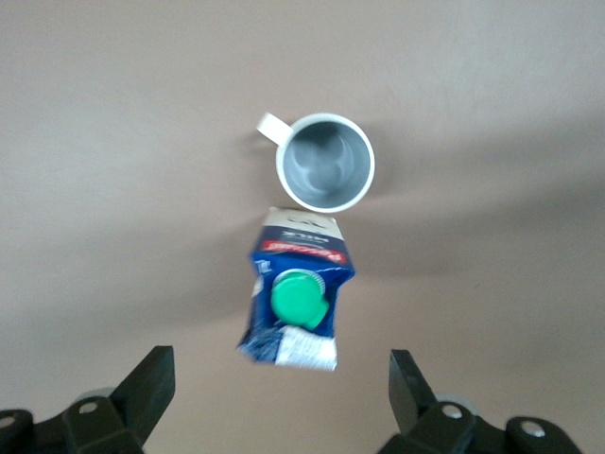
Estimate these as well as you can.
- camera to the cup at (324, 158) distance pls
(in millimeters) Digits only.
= 404
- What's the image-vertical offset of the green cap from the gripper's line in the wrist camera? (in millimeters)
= up: 10
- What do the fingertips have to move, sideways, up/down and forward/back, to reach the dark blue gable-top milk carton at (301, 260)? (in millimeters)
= right: 7, up: 36 and forward: 81
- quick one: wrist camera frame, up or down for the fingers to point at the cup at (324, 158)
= up
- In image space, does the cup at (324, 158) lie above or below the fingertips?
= above
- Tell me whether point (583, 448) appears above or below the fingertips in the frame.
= below
